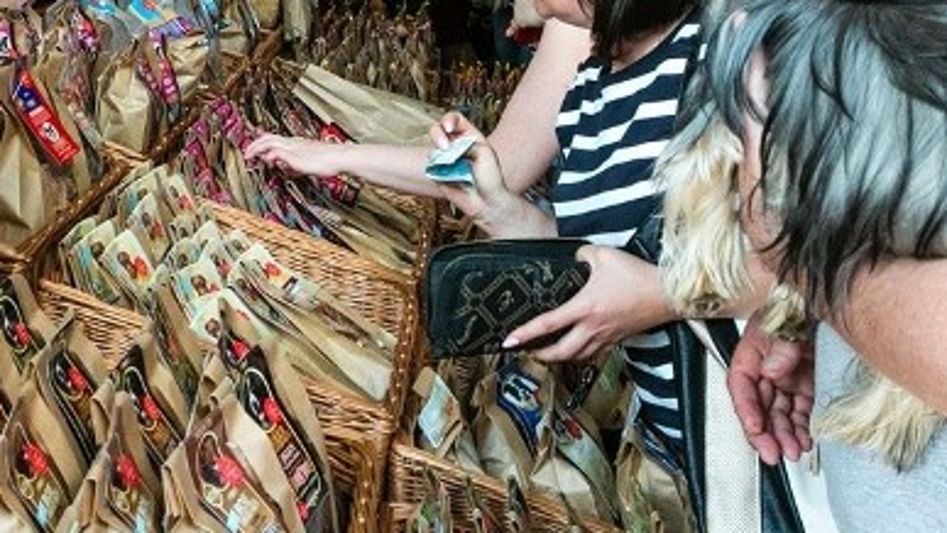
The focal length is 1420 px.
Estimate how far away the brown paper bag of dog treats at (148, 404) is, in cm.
155.8
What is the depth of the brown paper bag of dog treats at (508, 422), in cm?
192.5
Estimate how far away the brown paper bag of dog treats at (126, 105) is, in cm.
261.3
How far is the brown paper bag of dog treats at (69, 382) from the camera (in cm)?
151.6
